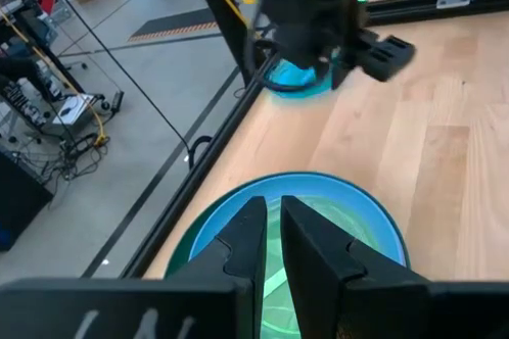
how far forward must the claw go to be level with the blue plate seen at <302, 184>
Use a full sentence.
The fingertips would draw even with the blue plate seen at <302, 184> after a forward move of 0.244 m.
Where is the blue plate seen at <302, 184> left-right relative to the gripper fingers, and how far? Use a full sentence.
The side-to-side move that centers the gripper on the blue plate seen at <302, 184> is 0.056 m to the right.
